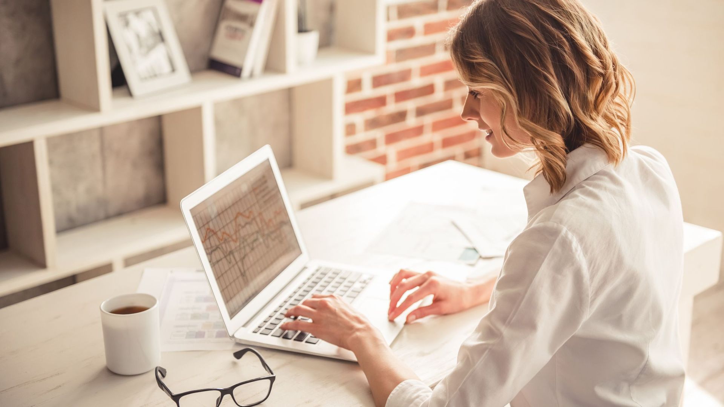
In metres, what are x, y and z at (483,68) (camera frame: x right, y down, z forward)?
(0.18, -0.20, 1.02)

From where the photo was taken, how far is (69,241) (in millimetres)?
2246

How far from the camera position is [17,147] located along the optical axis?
2.02 metres

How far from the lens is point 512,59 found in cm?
100

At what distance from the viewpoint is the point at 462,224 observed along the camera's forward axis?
1753mm

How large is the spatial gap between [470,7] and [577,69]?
0.63ft

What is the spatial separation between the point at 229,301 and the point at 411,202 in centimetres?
76

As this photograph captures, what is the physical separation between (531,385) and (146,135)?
177 cm

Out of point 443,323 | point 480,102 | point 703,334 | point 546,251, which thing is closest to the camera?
point 546,251

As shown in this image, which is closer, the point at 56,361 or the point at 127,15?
the point at 56,361

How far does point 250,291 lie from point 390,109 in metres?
2.05

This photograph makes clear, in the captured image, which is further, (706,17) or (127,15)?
(706,17)

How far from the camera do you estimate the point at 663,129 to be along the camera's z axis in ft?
9.91

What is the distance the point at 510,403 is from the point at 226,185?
645 mm

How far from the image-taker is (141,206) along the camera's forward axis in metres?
2.52

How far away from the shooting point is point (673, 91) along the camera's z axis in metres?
2.94

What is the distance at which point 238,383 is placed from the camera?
3.66 ft

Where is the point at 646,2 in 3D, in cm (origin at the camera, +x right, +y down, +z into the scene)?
(120, -85, 294)

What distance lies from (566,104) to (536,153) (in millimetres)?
112

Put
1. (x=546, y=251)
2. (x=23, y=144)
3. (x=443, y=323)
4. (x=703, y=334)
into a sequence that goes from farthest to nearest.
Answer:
1. (x=703, y=334)
2. (x=23, y=144)
3. (x=443, y=323)
4. (x=546, y=251)

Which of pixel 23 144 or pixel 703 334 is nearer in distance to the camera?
pixel 23 144

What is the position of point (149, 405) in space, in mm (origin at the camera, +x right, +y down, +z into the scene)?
(-332, 316, 1086)

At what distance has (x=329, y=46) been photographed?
289cm
